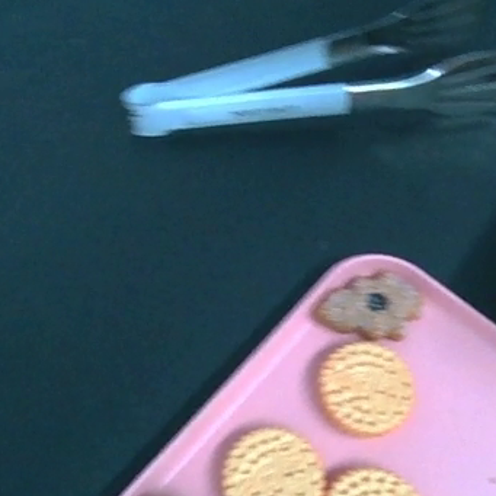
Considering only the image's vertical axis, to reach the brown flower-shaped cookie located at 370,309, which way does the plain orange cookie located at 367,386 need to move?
Up

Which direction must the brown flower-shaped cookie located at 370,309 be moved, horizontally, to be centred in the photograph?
Left

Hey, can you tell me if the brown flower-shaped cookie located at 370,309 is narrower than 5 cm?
Yep

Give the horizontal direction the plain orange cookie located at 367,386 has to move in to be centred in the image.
Left

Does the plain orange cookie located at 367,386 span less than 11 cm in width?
Yep

